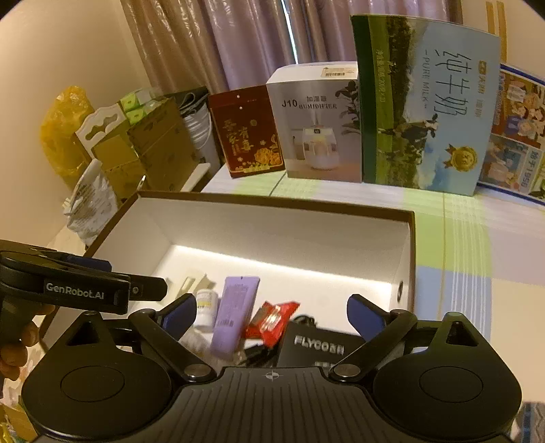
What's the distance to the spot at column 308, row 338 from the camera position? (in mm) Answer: 195 millimetres
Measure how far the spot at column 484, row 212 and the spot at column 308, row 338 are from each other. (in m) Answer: 0.343 metres
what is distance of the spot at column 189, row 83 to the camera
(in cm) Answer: 133.7 centimetres
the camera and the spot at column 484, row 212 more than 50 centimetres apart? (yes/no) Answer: no
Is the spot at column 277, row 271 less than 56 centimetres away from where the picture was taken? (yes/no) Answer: yes
